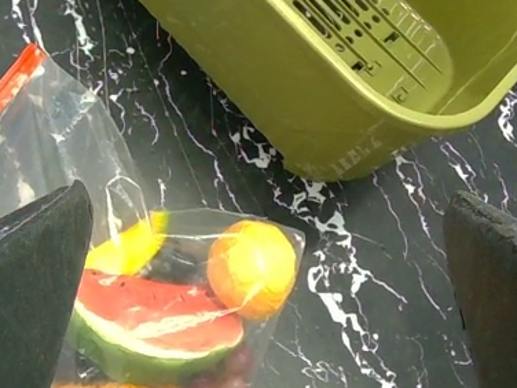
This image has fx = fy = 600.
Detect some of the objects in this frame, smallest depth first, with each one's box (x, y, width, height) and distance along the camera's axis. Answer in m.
toy watermelon slice: [72, 270, 171, 115], 0.327 m
orange fruit: [206, 220, 91, 101], 0.372 m
yellow banana: [85, 212, 83, 63], 0.397 m

